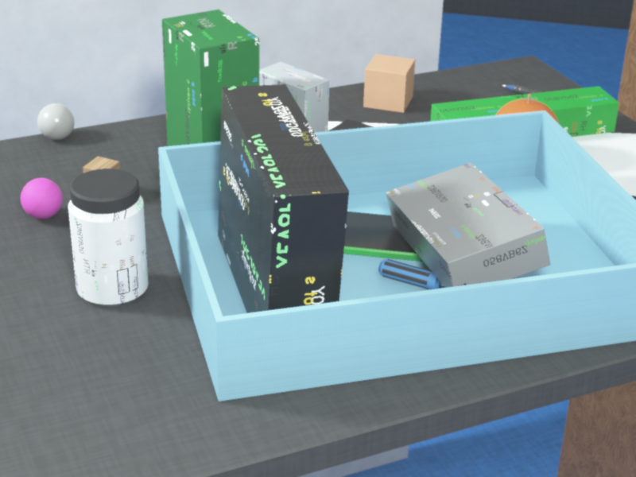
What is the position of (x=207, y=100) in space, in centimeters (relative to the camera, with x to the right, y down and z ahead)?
(-10.7, -13.4, 116.7)

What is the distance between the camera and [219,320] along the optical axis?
89.7 centimetres

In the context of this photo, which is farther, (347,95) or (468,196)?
(347,95)

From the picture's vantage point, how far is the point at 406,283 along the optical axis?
107.8 cm

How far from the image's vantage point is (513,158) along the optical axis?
4.097 ft

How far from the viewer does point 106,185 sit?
100.9cm

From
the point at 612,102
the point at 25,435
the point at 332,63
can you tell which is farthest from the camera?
the point at 332,63

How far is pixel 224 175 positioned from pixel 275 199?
0.652ft

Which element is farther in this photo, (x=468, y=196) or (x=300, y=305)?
(x=468, y=196)

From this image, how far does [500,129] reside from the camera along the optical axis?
1.227 m

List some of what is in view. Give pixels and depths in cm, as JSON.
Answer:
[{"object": "ball", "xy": [56, 122], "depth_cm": 130.0}]

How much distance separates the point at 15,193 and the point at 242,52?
0.276 metres

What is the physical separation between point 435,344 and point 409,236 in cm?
16.5

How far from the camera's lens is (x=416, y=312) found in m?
0.940

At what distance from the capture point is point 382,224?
3.787ft

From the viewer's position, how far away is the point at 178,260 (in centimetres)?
108.9

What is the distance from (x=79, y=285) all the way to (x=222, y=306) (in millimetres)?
127

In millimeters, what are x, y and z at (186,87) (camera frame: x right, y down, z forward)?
(-130, -150, 1188)
